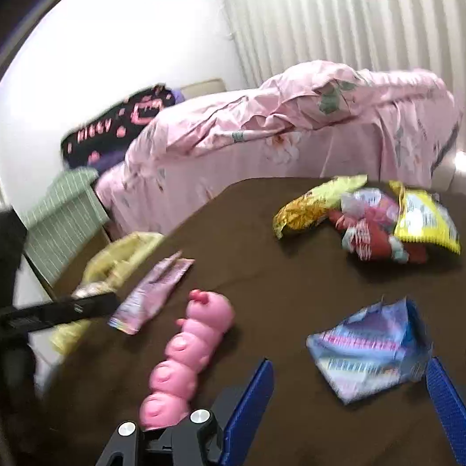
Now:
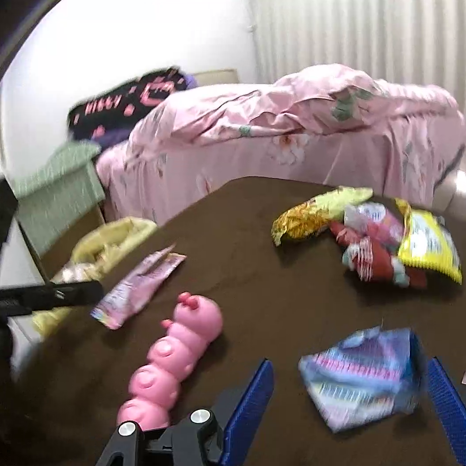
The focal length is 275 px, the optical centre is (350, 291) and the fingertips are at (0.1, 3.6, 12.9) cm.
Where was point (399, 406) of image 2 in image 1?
[406, 376]
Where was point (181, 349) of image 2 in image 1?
[196, 342]
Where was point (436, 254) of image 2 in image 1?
[431, 228]
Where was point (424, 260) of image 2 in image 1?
[420, 235]
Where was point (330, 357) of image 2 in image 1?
[337, 334]
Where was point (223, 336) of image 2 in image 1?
[235, 327]
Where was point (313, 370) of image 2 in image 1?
[321, 346]
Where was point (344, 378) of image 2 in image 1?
[351, 351]
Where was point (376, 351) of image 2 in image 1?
[381, 325]
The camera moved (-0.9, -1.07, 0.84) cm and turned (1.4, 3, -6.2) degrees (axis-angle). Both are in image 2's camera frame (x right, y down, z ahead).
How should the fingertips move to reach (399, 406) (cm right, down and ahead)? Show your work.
Same point in image 1: (406, 376)
Lens distortion: too large to triangulate
Estimated depth: about 15.0 cm
Right of the camera: about 2.9 cm
Down from the camera: about 6.8 cm
Offset = (right, down, depth) - fingertips = (2.9, 6.8, 15.0) - (0.1, 3.6, 12.9) = (2.8, 3.2, 2.1) cm
If I closed now, would that point be between the fingertips? no
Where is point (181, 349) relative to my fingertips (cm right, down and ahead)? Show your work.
Same point in image 1: (196, 342)
Lens distortion: too large to triangulate
Estimated depth: about 15.0 cm
Right of the camera: about -10.9 cm
Down from the camera: about 3.7 cm
Offset = (right, down, depth) - fingertips = (-10.9, 3.7, 15.0) - (0.1, 3.6, 12.9) = (-11.0, 0.1, 2.1) cm
If I closed now, would that point be between the fingertips? no
